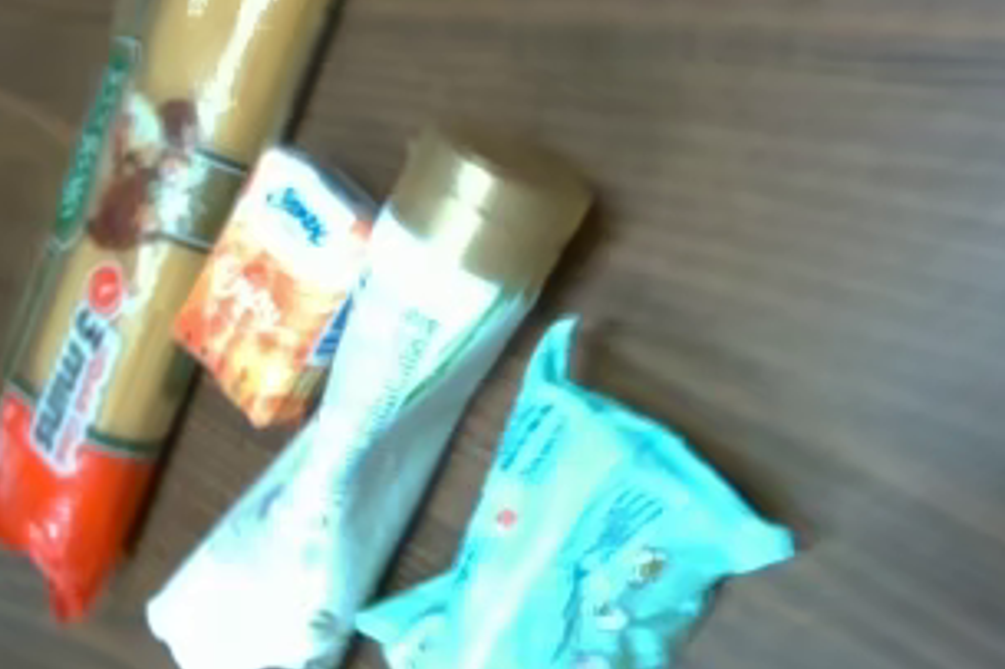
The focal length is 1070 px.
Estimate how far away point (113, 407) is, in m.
0.363
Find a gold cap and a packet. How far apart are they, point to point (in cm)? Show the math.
Gold cap: pixel (489, 196), depth: about 26.5 cm
Packet: pixel (607, 535), depth: about 25.9 cm
Gap across the image: about 8.8 cm
Depth gap = 26.5 - 25.9 = 0.6 cm
Straight-line distance = sqrt(gap across the image^2 + depth gap^2) = sqrt(8.8^2 + 0.6^2) = 8.8 cm
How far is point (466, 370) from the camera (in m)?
0.293
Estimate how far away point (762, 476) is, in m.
0.272
